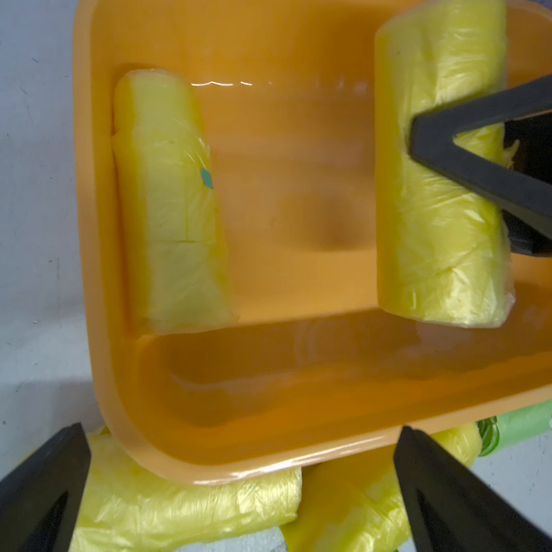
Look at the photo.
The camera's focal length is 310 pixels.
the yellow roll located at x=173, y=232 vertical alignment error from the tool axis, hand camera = up by 0.034 m
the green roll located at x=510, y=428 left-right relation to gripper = right
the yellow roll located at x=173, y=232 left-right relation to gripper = left
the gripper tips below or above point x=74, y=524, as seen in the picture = above
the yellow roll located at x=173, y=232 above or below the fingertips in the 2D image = above
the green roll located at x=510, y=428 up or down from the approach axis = down
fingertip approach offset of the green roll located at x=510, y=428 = 0.066 m
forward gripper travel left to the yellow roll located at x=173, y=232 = 0.086 m
